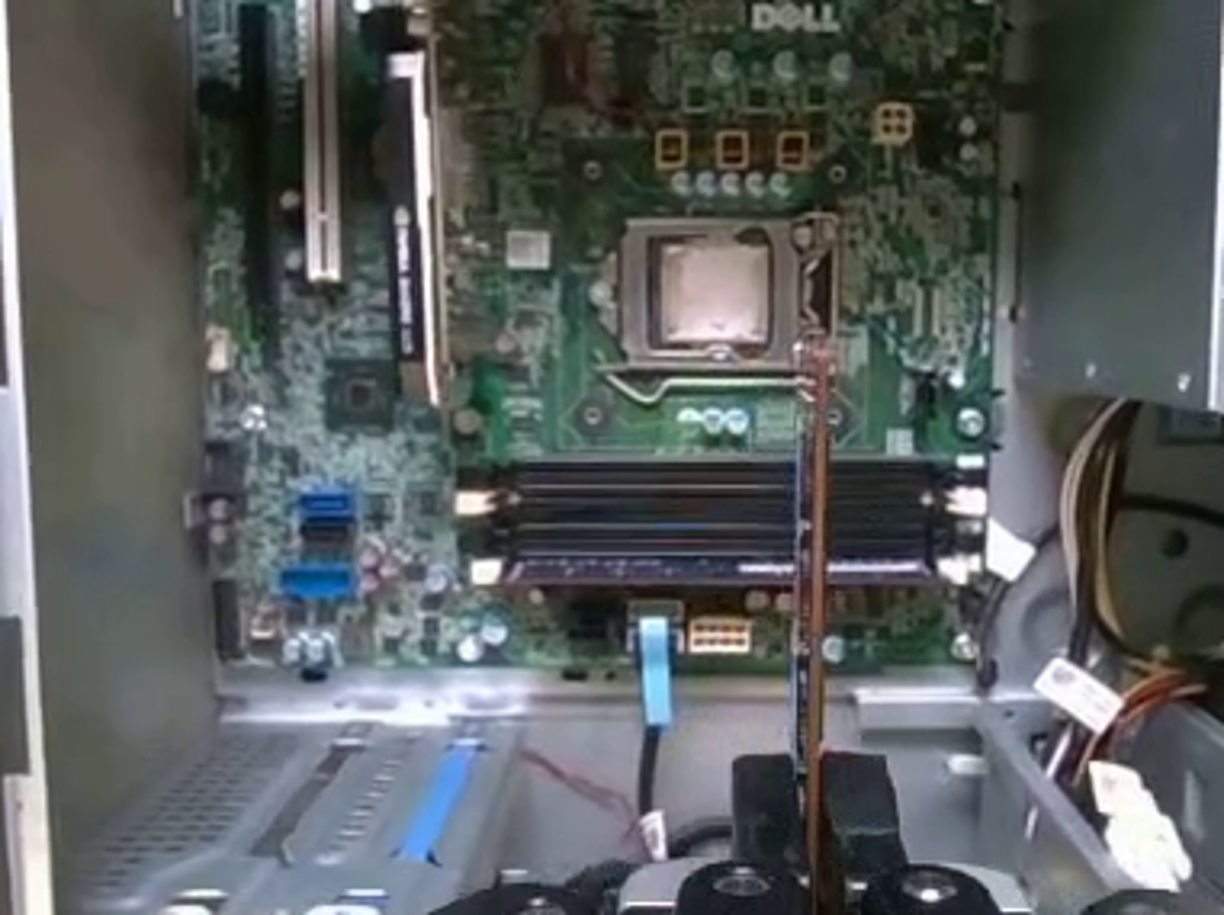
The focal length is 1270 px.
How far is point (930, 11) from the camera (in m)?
0.386
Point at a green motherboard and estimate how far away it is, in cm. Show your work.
Pixel: (682, 146)
Opposite edges: (202, 253), (992, 248)
Size in the image = sqrt((992 - 202)^2 + (253 - 248)^2) = 790 px
True size ≈ 24.3 cm
Depth = focal length * true size / size in the image = 1270 * 24.3 / 790 = 39.1 cm
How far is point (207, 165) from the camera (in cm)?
38.5
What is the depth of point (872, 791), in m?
0.156
